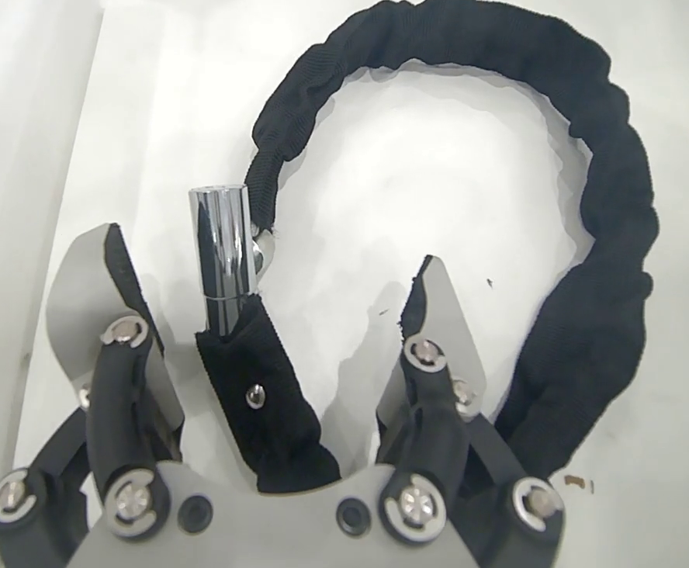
From the camera, how far is the spot at (557, 109)? Round it. Answer in a sentence. From the viewpoint of this photo, the spot at (557, 109) is 0.19 meters away.
What distance is the spot at (379, 301) from the camera at? Round it. Answer in a sentence. Measured from the camera, the spot at (379, 301) is 0.15 meters away.
How far is the spot at (273, 216) from where the picture was taken? Round it. Answer in a sentence. By my estimate, the spot at (273, 216) is 0.14 meters from the camera.
Which one is closer to the lens, the spot at (117, 356) or the spot at (424, 50), in this image? Answer in a sentence. From the camera's viewpoint, the closer of the spot at (117, 356) and the spot at (424, 50) is the spot at (117, 356).
what is distance of the spot at (626, 326) to the camera
Round it. Answer in a sentence. The depth of the spot at (626, 326) is 0.14 meters.
